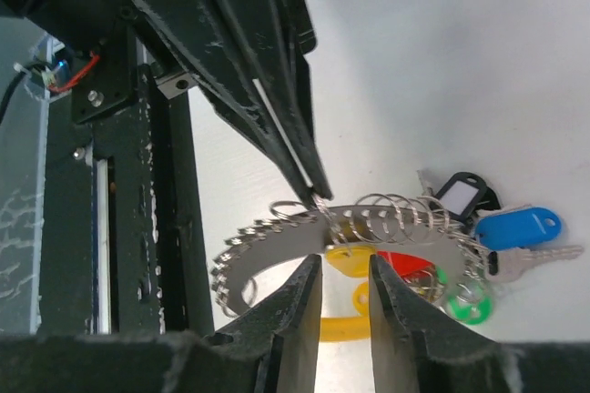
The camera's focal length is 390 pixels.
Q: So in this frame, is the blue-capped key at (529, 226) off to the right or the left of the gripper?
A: right
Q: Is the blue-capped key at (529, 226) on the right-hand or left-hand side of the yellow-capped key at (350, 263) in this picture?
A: right
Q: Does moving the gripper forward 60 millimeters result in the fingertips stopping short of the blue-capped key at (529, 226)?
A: nope
